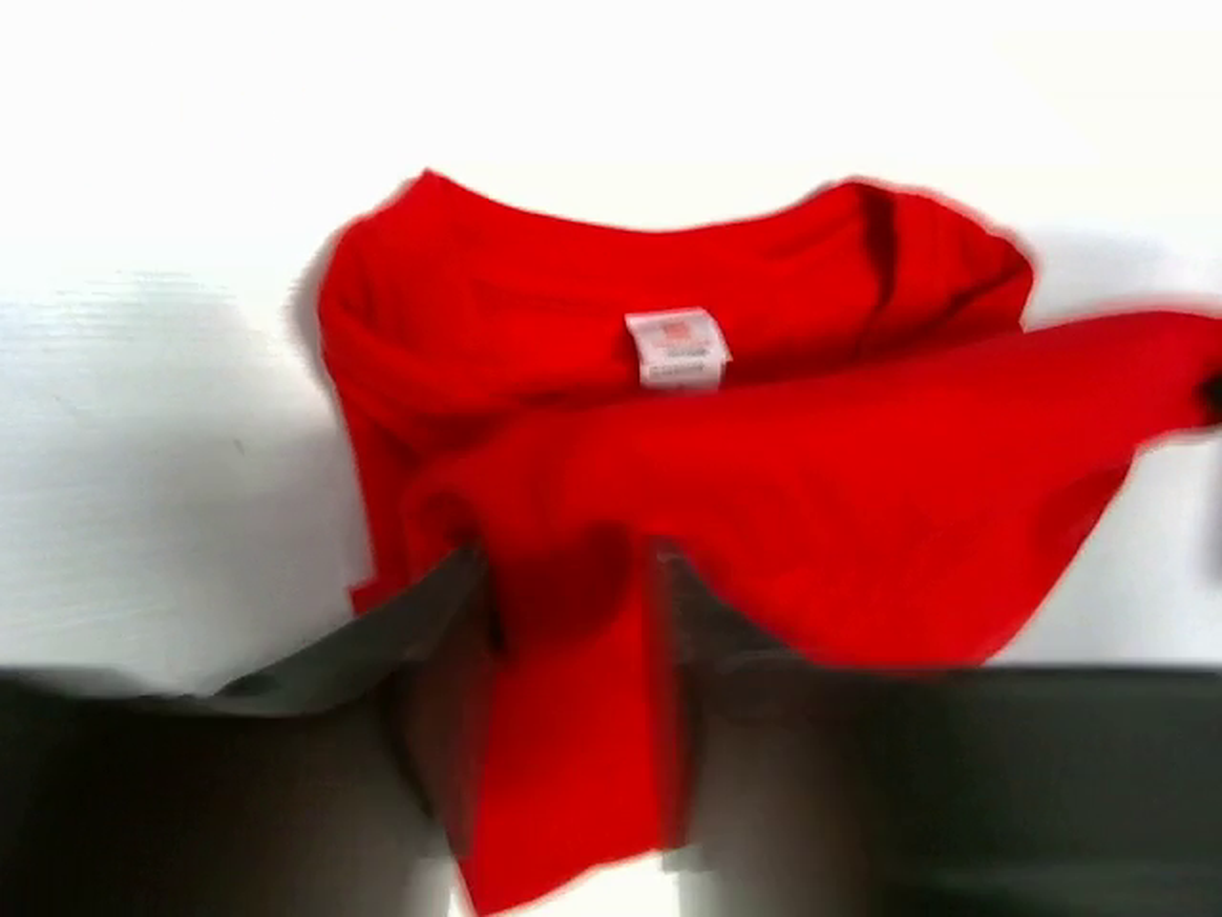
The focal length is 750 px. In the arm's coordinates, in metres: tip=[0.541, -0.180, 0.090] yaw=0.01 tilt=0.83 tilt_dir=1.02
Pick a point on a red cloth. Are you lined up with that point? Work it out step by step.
Red cloth: at (888, 507)
Spot straight below the gripper: (509, 515)
Error right in the picture: about 0.120 m
Error up in the picture: about -0.012 m
Picture right, in the arm's axes = (cos(yaw), sin(yaw)) = (cos(0.01), sin(0.01)) = (1.000, 0.010)
Picture up, in the arm's axes = (-sin(yaw), cos(yaw)) = (-0.010, 1.000)
Move = error right * picture right + error up * picture up = 0.120 * (1.000, 0.010) + (-0.012) * (-0.010, 1.000) = (0.120, -0.011) m
Goal = tip + move = (0.541, -0.180) + (0.120, -0.011) = (0.661, -0.191) m
Distance to move = sqrt(0.120^2 + (-0.011)^2) = 0.121 m
Lined up (within 0.02 m)? 0.121 >= 0.02, so no
